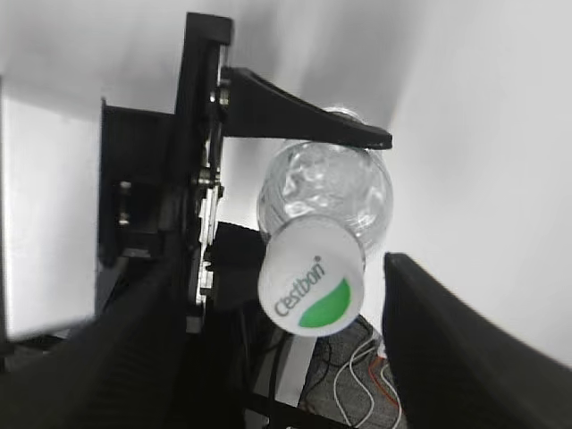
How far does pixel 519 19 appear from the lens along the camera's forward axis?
25.1cm

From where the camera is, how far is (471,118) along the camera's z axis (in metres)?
0.272

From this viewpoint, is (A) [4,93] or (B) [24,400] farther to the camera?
(A) [4,93]

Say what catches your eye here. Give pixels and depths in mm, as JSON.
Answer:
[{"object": "cap", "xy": [313, 280], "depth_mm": 122}, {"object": "bottle", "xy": [326, 191], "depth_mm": 179}]

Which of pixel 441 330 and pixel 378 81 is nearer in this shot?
pixel 441 330

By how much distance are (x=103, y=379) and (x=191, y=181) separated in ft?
0.343

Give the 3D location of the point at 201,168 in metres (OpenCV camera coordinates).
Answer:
(-0.034, -0.012, 0.171)

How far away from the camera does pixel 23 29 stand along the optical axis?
0.283 metres

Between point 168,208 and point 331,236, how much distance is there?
2.56 inches

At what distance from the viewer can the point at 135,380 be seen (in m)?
0.085

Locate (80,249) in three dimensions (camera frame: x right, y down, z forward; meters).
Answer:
(-0.052, 0.013, 0.111)

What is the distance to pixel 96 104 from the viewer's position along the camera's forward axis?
4.16 inches

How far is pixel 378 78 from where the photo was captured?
0.269 meters

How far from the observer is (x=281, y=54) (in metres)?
0.271

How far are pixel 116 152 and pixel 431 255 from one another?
224 mm

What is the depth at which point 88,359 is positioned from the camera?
7.4cm

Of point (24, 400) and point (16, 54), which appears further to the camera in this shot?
point (16, 54)

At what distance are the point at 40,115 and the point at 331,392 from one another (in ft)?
4.337
